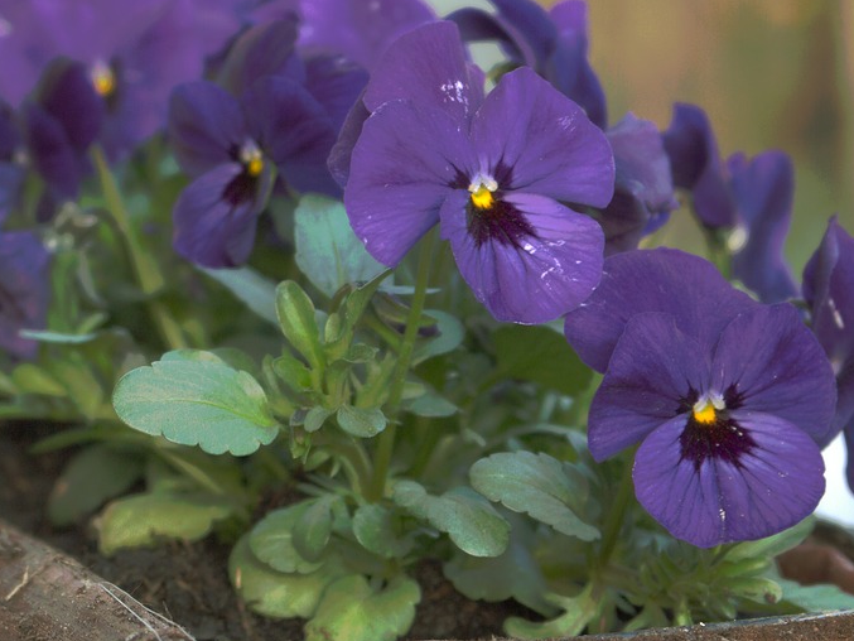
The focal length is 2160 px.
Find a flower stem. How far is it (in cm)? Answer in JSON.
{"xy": [404, 366], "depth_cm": 40.7}
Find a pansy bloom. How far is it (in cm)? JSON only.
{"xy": [479, 176], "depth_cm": 39.1}
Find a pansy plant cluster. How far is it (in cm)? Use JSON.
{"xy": [281, 280], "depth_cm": 47.4}
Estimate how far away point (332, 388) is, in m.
0.414
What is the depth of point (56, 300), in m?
0.491
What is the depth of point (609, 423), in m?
0.392
